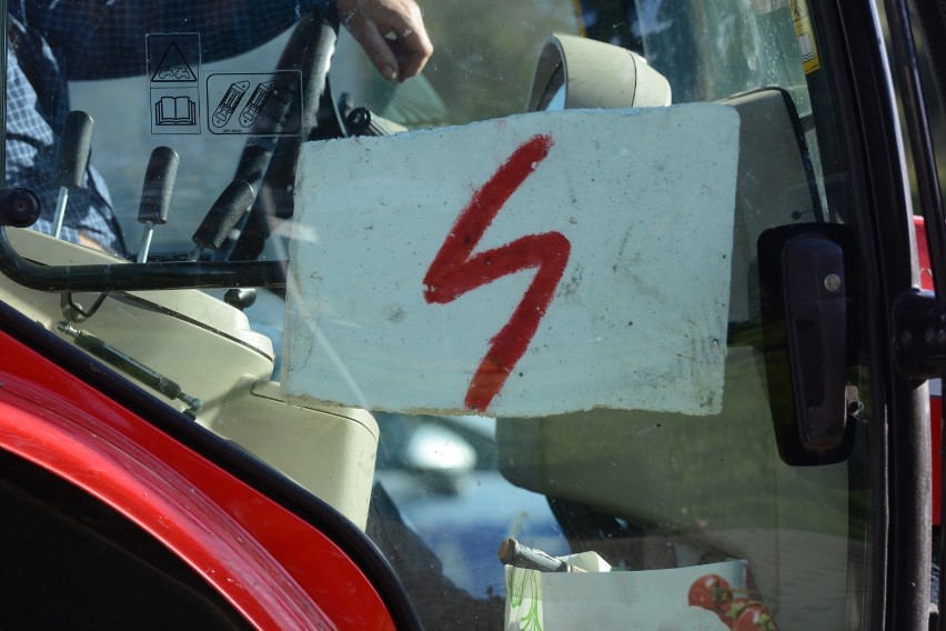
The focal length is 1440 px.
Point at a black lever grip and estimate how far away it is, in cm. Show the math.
Location: (74, 150)
Edge pixels: (68, 188), (81, 111)
Size in the image = sqrt((81 - 68)^2 + (188 - 111)^2) = 78 px
Actual size ≈ 10.6 cm
Depth = focal length * actual size / size in the image = 1440 * 10.6 / 78 = 195.7 cm
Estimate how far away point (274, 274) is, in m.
1.94
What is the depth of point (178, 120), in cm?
194.6
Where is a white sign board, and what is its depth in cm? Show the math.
Location: (519, 263)
Edge pixels: (289, 293), (732, 240)
Size in the image = sqrt((732 - 289)^2 + (293 - 240)^2) = 446 px
Actual size ≈ 59.0 cm
Depth = focal length * actual size / size in the image = 1440 * 59.0 / 446 = 190.5 cm
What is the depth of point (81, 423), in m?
1.82
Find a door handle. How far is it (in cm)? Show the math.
Location: (817, 338)
Edge pixels: (811, 233), (822, 449)
Size in the image = sqrt((822 - 811)^2 + (449 - 233)^2) = 216 px
Actual size ≈ 29.0 cm
Depth = focal length * actual size / size in the image = 1440 * 29.0 / 216 = 193.3 cm
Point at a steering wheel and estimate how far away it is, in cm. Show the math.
Location: (284, 150)
Edge pixels: (244, 259), (331, 12)
Size in the image = sqrt((331 - 244)^2 + (259 - 12)^2) = 262 px
Actual size ≈ 35.7 cm
Depth = focal length * actual size / size in the image = 1440 * 35.7 / 262 = 196.2 cm
